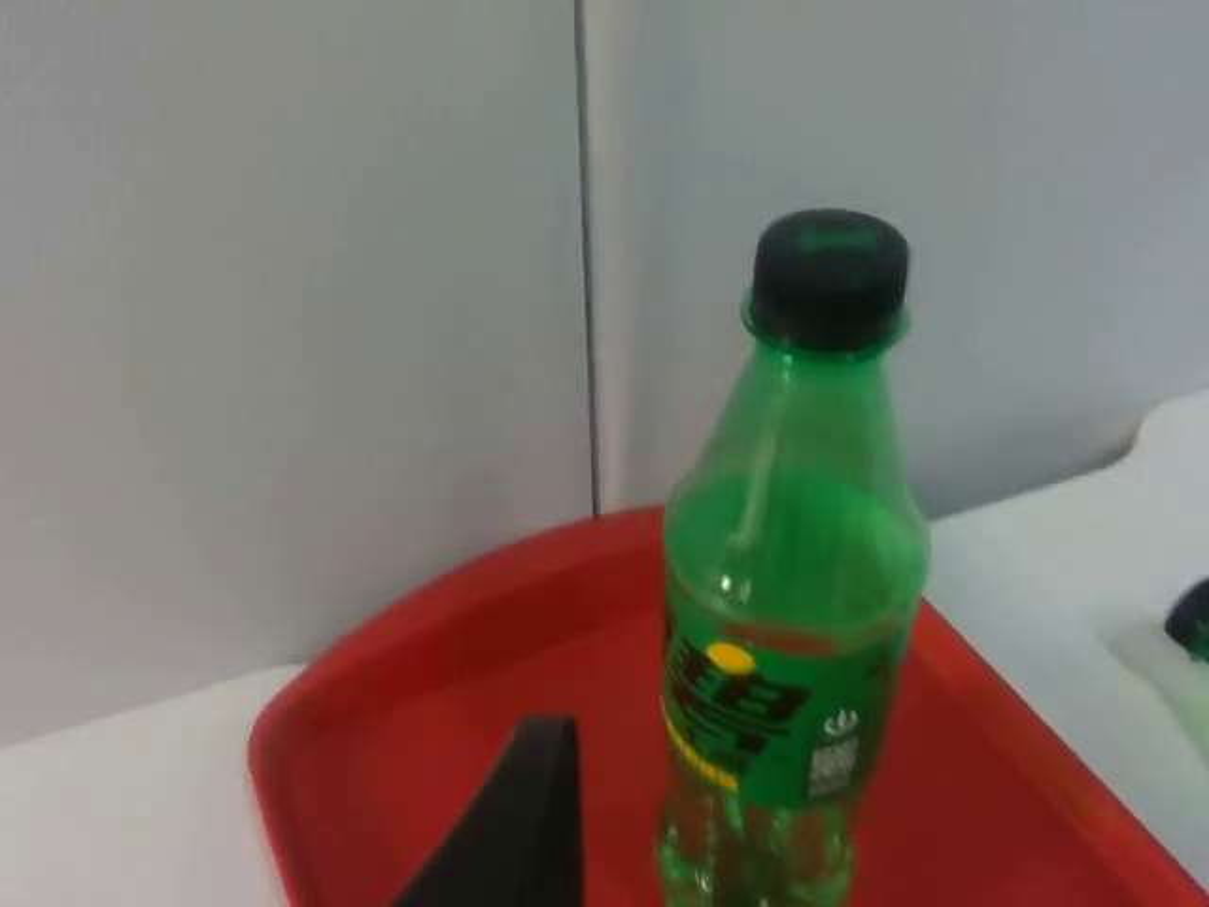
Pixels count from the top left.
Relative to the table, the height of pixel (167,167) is 8.2 in.
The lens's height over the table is 13.8 in.
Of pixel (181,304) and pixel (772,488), pixel (772,488) is higher.
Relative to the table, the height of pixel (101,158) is 8.4 in.
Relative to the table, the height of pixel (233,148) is 8.2 in.
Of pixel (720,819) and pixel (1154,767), pixel (720,819) is higher.
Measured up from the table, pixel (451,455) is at 3.2 in.
